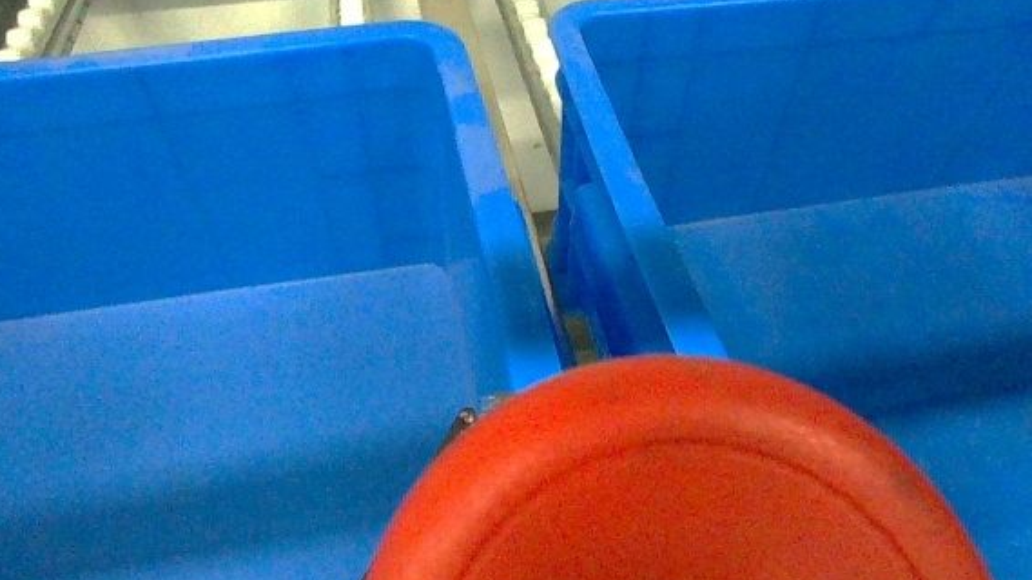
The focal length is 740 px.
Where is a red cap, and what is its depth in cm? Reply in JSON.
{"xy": [657, 521], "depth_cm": 6.8}
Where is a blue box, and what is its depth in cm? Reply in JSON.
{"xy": [233, 272], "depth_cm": 41.9}
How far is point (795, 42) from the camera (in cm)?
38.5
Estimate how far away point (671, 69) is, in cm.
38.0
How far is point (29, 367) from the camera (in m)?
0.398
